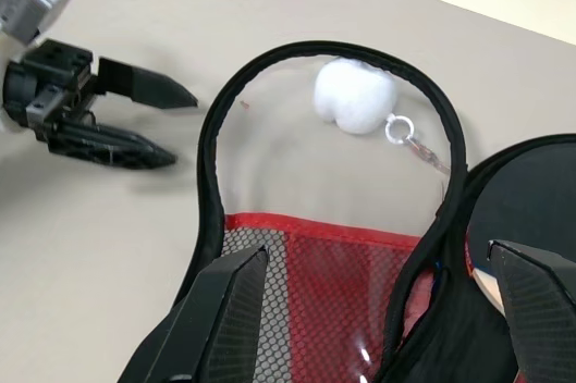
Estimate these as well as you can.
narrower than 3 cm, the white pom-pom at (356, 94)? Answer: nope
